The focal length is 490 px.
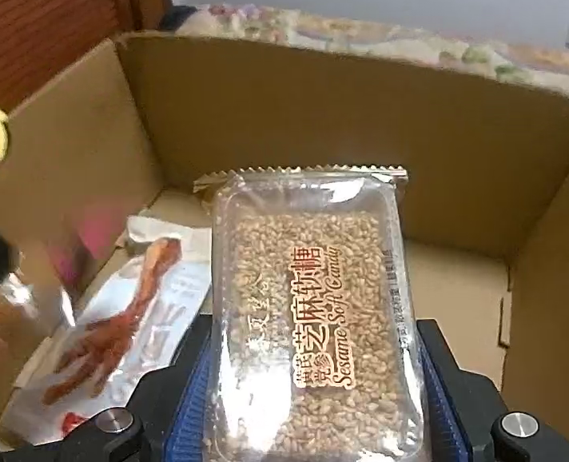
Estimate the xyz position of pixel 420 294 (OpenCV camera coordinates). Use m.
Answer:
(0.082, 0.039, 0.289)

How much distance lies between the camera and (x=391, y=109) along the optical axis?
261 millimetres

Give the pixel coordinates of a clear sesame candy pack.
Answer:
[316, 318]

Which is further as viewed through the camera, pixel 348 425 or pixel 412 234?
pixel 412 234

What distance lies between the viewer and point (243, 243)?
0.124 m

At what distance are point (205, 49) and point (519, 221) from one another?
218mm

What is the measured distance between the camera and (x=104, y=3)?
1057mm

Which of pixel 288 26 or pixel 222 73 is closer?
pixel 222 73

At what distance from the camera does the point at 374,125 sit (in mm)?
272

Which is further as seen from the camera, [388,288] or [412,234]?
[412,234]

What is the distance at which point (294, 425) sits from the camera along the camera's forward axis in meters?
0.099

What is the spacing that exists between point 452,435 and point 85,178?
0.276m

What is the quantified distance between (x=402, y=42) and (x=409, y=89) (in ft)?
3.328

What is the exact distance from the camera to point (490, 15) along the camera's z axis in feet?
5.637

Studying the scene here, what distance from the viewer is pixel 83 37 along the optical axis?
1.026 metres

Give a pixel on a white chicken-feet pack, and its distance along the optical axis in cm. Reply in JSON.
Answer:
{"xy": [136, 318], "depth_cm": 26.9}

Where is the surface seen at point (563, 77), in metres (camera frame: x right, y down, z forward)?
(0.674, -0.366, 1.014)

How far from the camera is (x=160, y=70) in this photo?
0.303 meters
